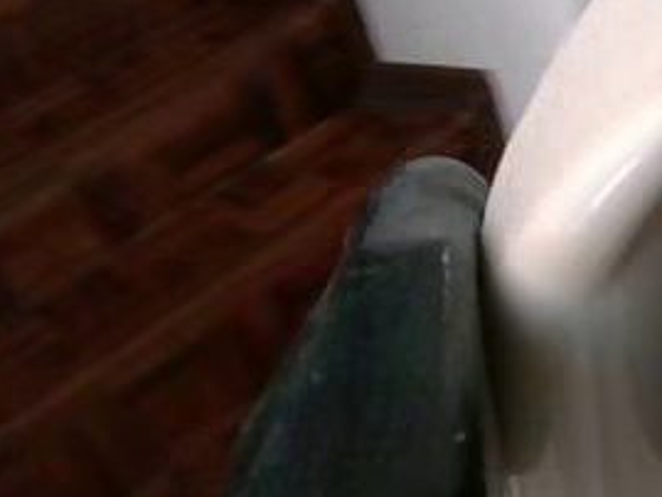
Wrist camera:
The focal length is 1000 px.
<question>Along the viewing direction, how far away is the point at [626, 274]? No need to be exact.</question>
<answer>About 7 cm from the camera.</answer>
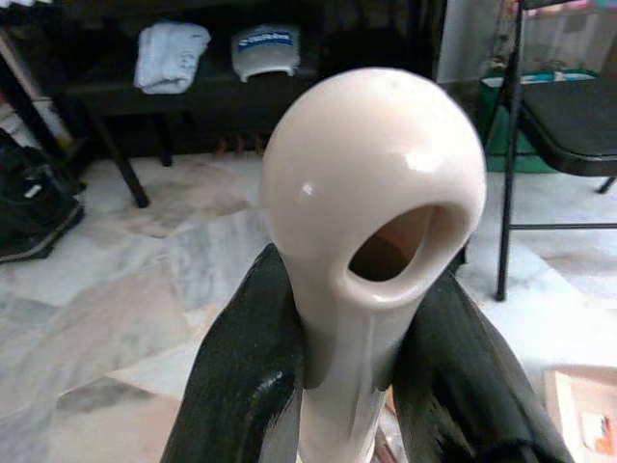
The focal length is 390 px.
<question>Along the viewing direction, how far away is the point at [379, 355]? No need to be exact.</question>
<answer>About 7 cm from the camera.</answer>
